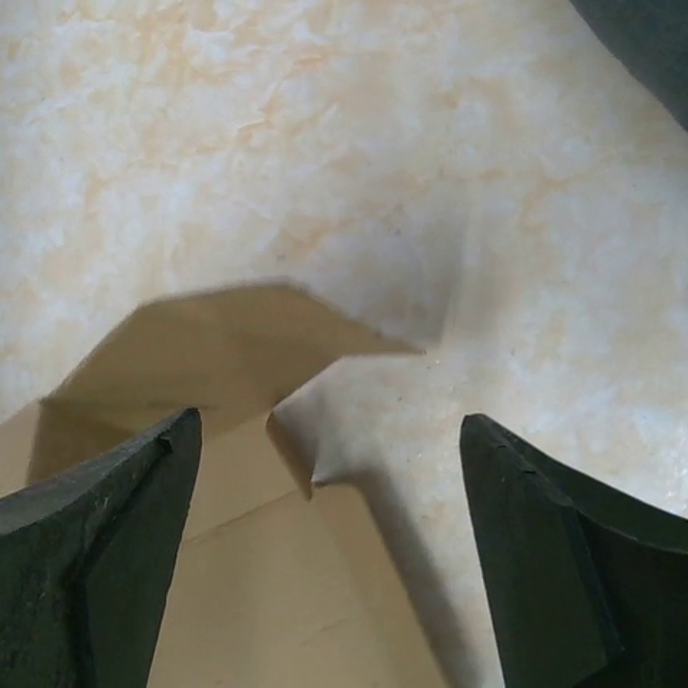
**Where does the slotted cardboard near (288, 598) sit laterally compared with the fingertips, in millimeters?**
Left: 32mm.

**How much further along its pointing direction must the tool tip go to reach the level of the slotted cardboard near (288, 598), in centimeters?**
4cm.

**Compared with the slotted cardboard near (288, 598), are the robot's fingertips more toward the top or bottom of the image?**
Top.

